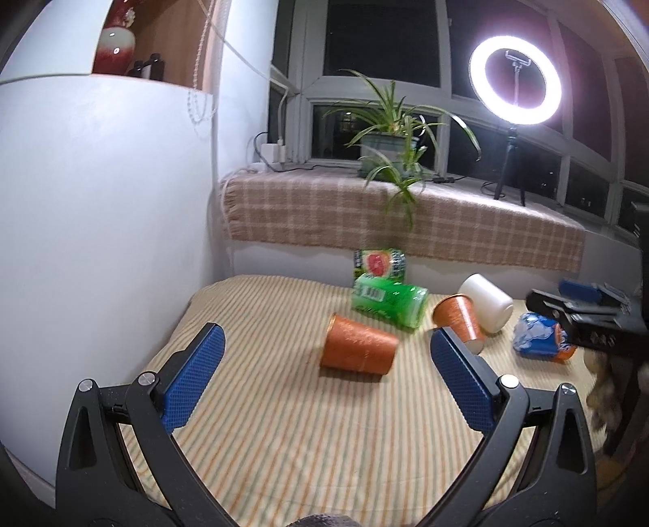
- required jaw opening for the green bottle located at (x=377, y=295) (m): 0.060
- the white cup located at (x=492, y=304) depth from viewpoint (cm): 33.9
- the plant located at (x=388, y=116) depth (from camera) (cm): 51.7
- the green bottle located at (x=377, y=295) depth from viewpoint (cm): 38.5
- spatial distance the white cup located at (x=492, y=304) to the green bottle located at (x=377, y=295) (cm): 19.9
